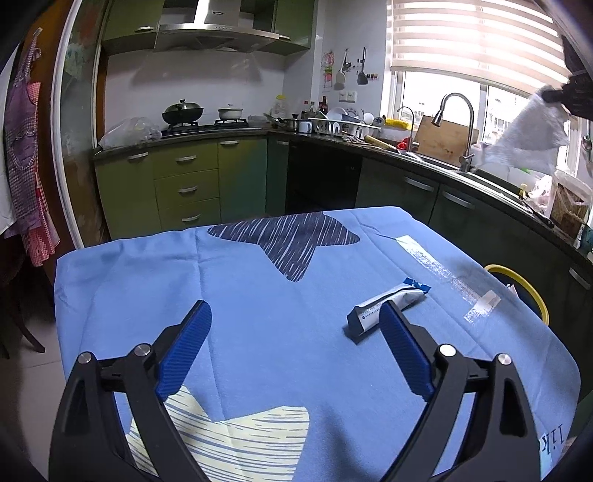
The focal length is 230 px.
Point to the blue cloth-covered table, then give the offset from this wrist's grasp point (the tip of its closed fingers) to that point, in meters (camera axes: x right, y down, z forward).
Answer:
(259,296), offset (-0.037, 0.023, 0.109)

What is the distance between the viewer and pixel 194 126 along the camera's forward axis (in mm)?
1413

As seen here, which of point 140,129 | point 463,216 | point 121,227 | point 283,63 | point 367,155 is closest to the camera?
point 463,216

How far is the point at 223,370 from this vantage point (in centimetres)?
16.1

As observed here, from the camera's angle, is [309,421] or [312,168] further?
[312,168]

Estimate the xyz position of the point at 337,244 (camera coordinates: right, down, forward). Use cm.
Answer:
(6.5, 0.3, 33.6)

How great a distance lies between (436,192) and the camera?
0.741 m

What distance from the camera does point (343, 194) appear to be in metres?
1.166

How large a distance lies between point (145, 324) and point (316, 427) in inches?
7.24

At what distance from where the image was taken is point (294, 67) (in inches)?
68.28

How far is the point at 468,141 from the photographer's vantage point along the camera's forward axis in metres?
0.839

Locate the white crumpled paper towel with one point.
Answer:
(526, 137)

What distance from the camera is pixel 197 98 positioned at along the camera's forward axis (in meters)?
1.546

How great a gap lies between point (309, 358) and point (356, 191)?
1016mm

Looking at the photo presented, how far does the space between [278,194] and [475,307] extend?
5.093 feet

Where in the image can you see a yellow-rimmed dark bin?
(526,292)

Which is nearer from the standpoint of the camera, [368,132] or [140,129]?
[140,129]

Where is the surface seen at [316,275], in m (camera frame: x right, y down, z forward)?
(0.027, 0.040, 0.279)

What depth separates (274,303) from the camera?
0.233 metres

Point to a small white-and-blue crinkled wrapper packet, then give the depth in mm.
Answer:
[404,298], 220 mm

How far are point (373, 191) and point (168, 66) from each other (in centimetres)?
187.7
